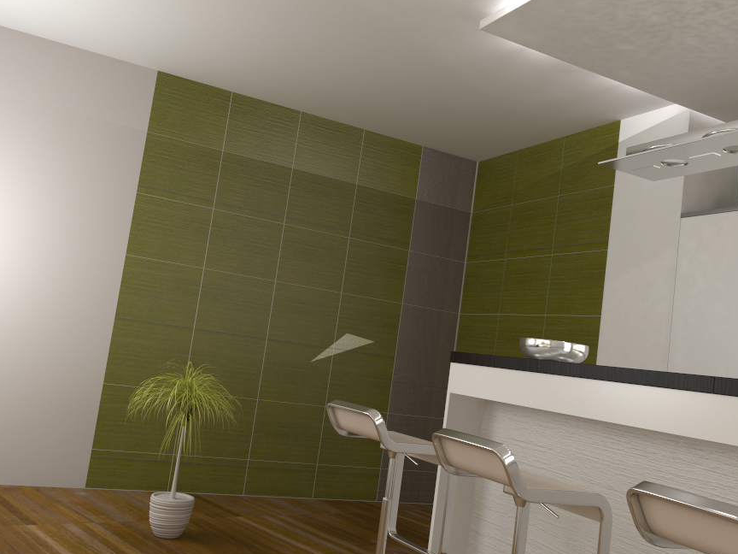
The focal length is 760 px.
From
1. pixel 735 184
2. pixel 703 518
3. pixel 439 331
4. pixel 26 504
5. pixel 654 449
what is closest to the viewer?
pixel 703 518

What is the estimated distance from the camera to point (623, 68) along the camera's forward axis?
384 centimetres

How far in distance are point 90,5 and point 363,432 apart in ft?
9.29

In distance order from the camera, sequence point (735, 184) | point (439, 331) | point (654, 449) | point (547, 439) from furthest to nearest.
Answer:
point (439, 331) → point (735, 184) → point (547, 439) → point (654, 449)

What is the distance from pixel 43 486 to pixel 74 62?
2.66 m

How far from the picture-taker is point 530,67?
420cm

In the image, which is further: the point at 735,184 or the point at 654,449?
the point at 735,184

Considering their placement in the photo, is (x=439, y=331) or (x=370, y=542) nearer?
(x=370, y=542)

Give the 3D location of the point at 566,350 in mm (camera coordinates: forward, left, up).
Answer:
(3346, -872, -322)

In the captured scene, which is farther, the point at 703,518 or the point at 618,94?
the point at 618,94

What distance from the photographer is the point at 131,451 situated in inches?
193

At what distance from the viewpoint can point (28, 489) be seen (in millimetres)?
4533

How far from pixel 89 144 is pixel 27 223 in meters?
0.63

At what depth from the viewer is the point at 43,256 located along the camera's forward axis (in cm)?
471

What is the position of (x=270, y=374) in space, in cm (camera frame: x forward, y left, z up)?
(534, 70, -68)

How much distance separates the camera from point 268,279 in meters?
5.36

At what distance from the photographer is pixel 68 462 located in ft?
15.5

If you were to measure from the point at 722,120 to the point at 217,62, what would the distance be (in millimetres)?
3053

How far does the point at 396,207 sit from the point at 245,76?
5.14ft

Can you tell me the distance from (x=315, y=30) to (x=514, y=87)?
1.25 meters

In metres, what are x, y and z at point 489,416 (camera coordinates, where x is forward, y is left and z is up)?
(3.63, -0.57, -0.67)

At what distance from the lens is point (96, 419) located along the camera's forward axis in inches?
189

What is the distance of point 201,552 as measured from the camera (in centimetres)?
371
